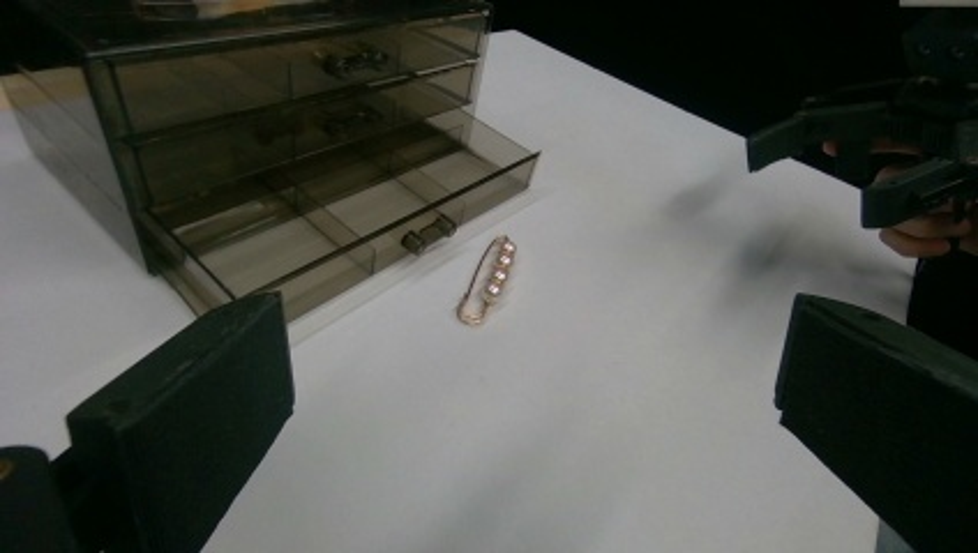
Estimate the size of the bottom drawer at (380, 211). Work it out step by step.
Actual size ~ 22.1 cm
Endpoints: (172, 281), (535, 160)
Apparent size = sqrt((535 - 172)**2 + (281 - 160)**2) = 383 px
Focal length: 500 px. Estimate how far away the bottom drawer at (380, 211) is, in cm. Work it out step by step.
Distance = focal length * actual size / apparent size = 500 * 22.1 / 383 = 28.9 cm
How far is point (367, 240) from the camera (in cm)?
24.5
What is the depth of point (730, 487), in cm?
22.1
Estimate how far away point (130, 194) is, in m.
0.207
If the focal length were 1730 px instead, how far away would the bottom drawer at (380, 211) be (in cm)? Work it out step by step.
Distance = focal length * actual size / apparent size = 1730 * 22.1 / 383 = 99.8 cm
